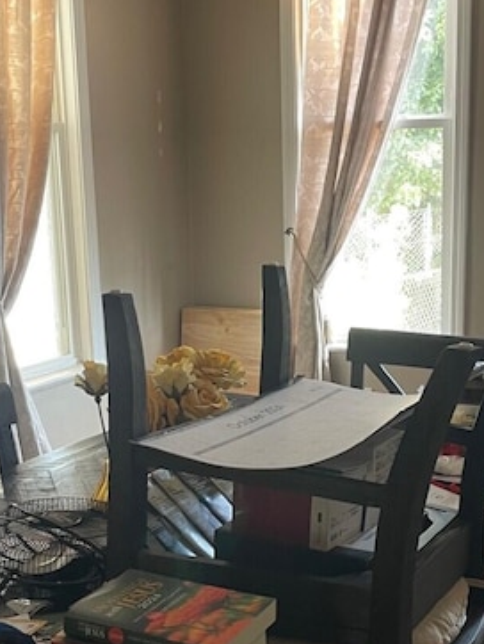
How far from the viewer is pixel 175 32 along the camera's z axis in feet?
15.0

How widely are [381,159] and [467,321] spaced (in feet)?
2.32

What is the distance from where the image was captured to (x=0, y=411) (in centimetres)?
245

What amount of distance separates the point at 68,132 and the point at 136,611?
3.18 metres

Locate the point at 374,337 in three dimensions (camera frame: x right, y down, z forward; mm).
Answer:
(288, 35, 2331)

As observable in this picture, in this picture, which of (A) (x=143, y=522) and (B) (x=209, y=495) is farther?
(B) (x=209, y=495)

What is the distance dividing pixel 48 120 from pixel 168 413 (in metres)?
2.03

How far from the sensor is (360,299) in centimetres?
435

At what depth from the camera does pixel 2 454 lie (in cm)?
245

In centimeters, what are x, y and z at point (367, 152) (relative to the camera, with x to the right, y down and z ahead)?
(47, -63, 408)

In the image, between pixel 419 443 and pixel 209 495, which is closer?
pixel 419 443

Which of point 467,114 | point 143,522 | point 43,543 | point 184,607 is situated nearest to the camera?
point 184,607

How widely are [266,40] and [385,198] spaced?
2.64 ft

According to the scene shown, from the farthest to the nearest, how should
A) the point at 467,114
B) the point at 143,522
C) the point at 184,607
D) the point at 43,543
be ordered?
the point at 467,114 → the point at 43,543 → the point at 143,522 → the point at 184,607

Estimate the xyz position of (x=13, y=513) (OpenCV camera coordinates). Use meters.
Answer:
(-0.39, 0.33, 1.85)

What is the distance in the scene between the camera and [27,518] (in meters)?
1.65

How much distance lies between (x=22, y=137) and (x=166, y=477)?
197 centimetres

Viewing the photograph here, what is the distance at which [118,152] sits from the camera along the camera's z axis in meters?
4.26

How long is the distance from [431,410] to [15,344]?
296cm

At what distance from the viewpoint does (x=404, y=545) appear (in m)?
1.17

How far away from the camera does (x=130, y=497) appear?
1.29m

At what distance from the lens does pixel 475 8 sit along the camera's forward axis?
3941 millimetres
